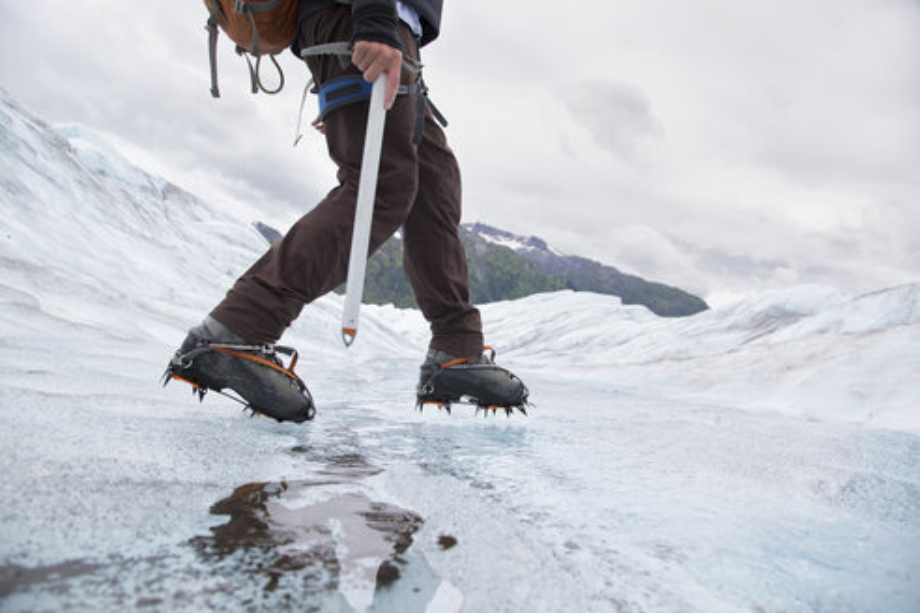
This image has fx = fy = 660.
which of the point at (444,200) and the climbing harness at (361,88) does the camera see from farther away the point at (444,200)
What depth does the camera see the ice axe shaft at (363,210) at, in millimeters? 1328mm
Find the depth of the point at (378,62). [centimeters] 134.0cm
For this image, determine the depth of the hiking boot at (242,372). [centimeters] 134.7cm
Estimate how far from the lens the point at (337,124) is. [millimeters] 1486mm
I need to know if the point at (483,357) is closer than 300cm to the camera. yes
